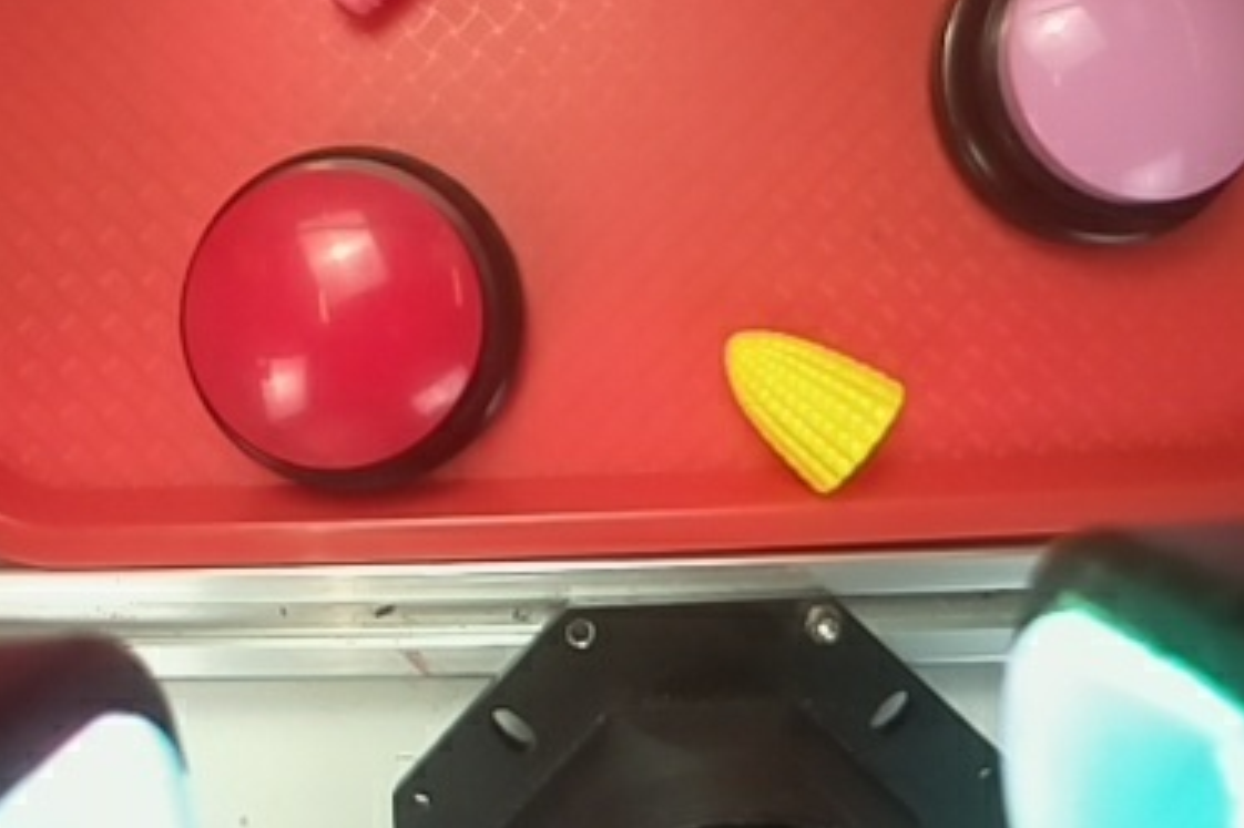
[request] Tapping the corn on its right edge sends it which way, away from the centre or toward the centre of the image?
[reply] toward the centre
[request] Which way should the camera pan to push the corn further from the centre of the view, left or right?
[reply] left
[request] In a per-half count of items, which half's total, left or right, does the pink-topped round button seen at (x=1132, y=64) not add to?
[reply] left
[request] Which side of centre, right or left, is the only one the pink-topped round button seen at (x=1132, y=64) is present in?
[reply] right
